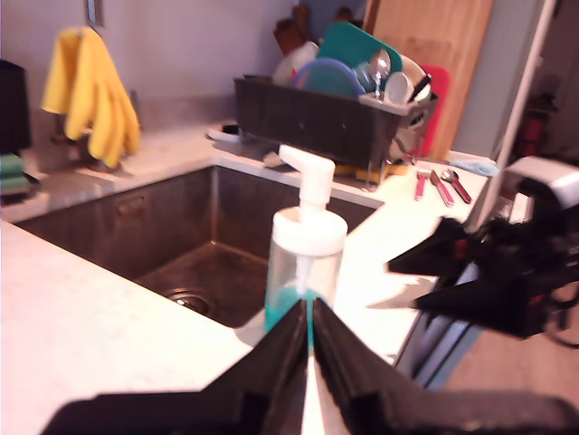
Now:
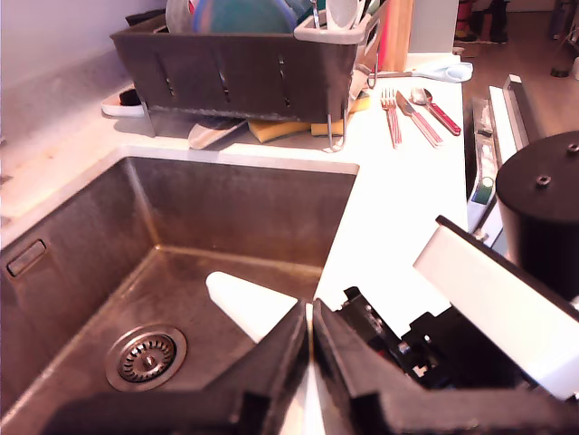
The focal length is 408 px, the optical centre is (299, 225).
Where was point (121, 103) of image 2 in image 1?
[223, 131]
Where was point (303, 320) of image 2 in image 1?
on the gripper
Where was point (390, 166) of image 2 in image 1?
[408, 208]
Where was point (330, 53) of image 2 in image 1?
[381, 117]
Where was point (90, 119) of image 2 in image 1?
[197, 137]
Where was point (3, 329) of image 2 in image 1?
[97, 248]
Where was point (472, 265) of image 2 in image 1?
moved
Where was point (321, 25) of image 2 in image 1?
[379, 98]
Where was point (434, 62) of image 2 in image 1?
[471, 161]
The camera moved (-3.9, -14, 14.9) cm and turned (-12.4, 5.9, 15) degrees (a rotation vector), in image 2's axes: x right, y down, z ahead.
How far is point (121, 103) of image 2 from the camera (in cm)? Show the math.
Match in image 1: (223, 131)
Lens distortion: small
With the camera's turn undone = (223, 131) rotated by (12.4, -5.9, -15) degrees = (135, 60)
Parallax in y = 60 − 103 = -43 px
Pixels from centre = 60 − 225 = -165 px
Depth = (focal length × move down − pixels from centre × move ahead) / parallax = (408 × (-14) − (-165) × 14.9) / (-43) = (-5712 − (-2458.5)) / (-43) = -3253.5 / (-43) = 75.7 cm
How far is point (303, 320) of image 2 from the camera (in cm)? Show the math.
Match in image 1: it moves with the camera, so can't triangulate
Depth by eye ≈ 11.4 cm
